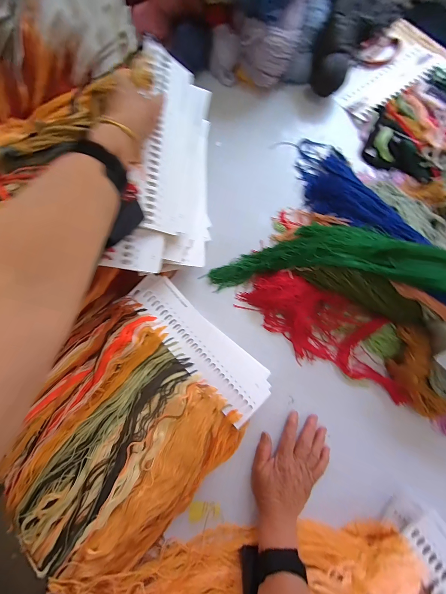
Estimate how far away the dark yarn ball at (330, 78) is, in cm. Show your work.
Edges: (328, 54), (328, 96)
Physical size ~ 8.8 cm
Size in the image = 96 - 54 = 42 px
Focal length ~ 250 px
Distance = focal length * physical size / size in the image = 250 * 8.8 / 42 = 52.4 cm
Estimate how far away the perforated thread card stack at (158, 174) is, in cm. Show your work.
Edges: (163, 46), (119, 268)
Physical size ~ 36.5 cm
Size in the image = sqrt((163 - 119)**2 + (268 - 46)**2) = 226 px
Distance = focal length * physical size / size in the image = 250 * 36.5 / 226 = 40.4 cm
